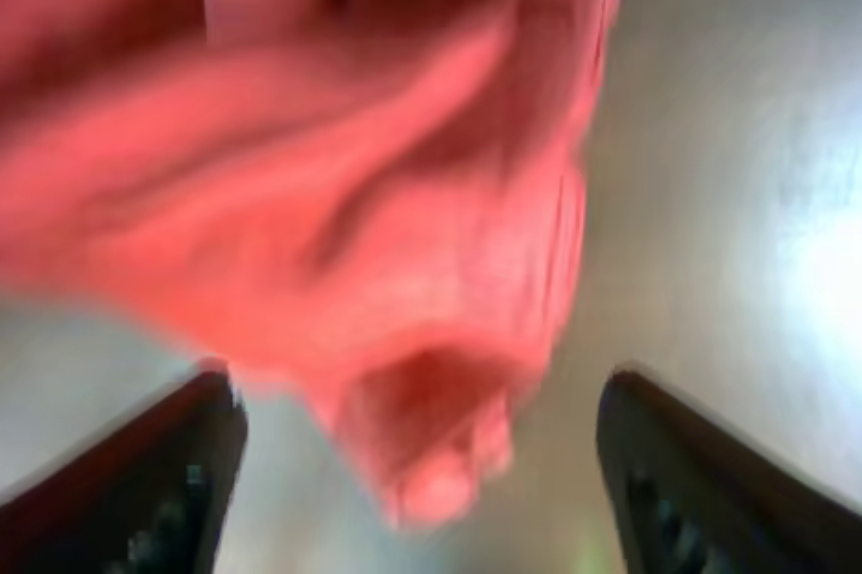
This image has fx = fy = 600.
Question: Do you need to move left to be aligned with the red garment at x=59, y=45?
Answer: yep

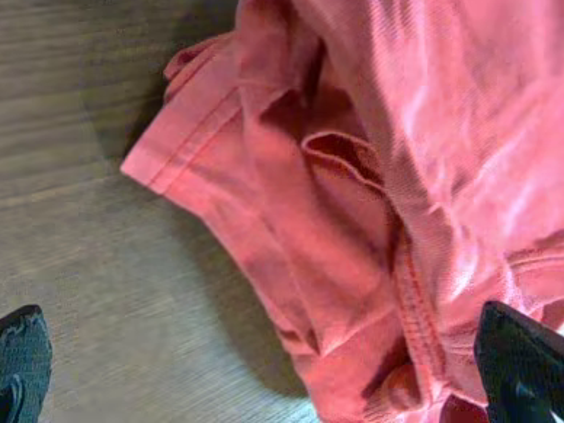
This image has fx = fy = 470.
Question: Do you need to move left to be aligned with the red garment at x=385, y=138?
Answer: nope

